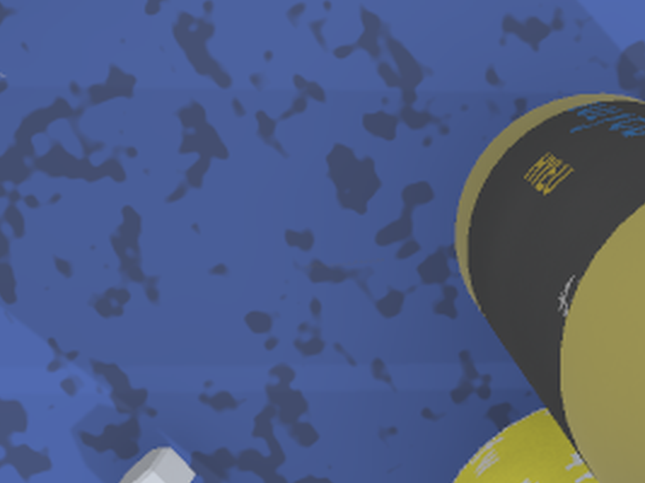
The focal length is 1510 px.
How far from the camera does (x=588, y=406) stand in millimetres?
167

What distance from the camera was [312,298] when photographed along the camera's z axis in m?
0.271

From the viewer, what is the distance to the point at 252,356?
0.273 meters

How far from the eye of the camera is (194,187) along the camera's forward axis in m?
0.267

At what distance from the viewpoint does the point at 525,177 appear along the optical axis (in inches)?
9.09
